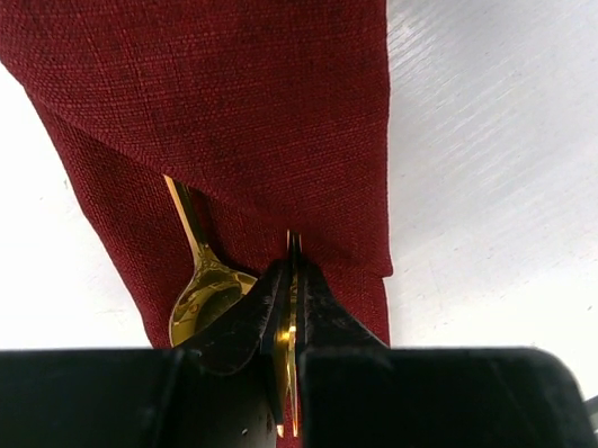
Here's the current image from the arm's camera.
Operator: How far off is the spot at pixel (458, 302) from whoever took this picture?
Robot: 19.2 cm
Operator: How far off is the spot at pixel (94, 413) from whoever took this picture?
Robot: 3.1 cm
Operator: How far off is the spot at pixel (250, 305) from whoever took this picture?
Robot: 10.1 cm
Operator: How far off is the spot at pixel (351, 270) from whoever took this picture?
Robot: 15.4 cm
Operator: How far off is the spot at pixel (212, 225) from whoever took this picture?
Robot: 13.5 cm
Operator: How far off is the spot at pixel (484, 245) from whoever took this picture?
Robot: 17.6 cm
